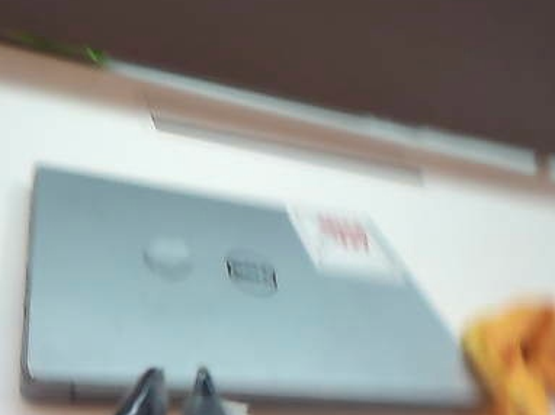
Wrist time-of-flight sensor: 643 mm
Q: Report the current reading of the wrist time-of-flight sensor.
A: The wrist time-of-flight sensor reads 643 mm.
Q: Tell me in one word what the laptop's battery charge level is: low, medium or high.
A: Unknown
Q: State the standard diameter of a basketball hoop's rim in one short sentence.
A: A standard basketball rim is 18 inches (about 46 cm) across on the inside.
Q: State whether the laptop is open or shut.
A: It is shut.
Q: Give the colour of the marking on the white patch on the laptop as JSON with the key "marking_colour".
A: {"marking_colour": "red"}
Q: Going 46 cm along the direction the fingers point: short of the lid at 233,289 still? Reply YES or NO.
A: NO
